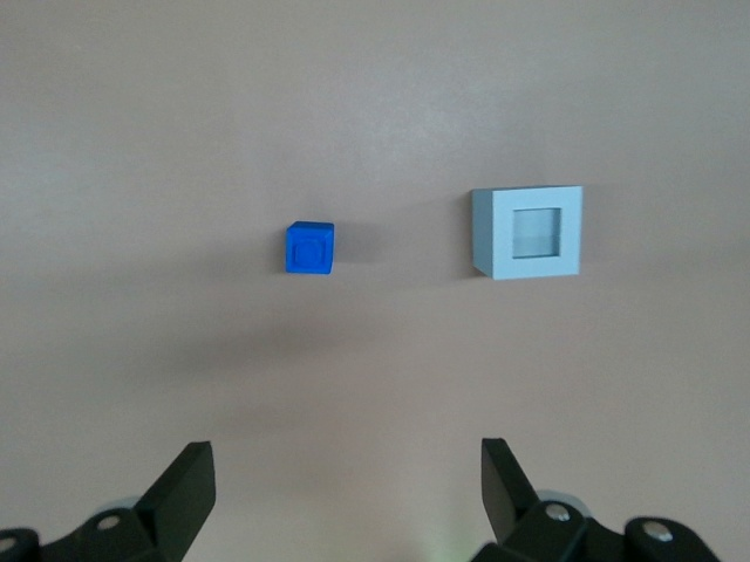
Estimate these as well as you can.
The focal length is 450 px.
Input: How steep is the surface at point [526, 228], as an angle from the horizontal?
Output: ~4°.
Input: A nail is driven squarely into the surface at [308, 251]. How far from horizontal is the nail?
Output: ~80°.
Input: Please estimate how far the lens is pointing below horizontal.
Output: ~77°.
